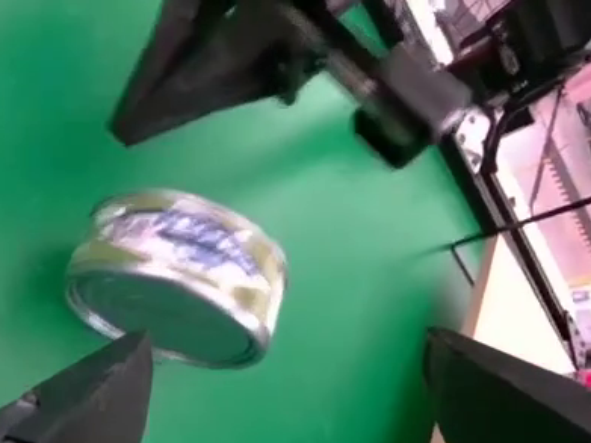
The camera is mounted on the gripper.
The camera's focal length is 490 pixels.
<question>How much reach is still needed along the approach axis to get level with the green-labelled tin at pixel (176, 272)? Give it in centimetres. Tell me briefly.</question>
<answer>Something like 5.3 cm.</answer>
<question>Sideways move to line up with the green-labelled tin at pixel (176, 272), please. Give it in centimetres. Reply in plain English.</question>
<answer>2.9 cm to the left to line up with the green-labelled tin at pixel (176, 272).</answer>
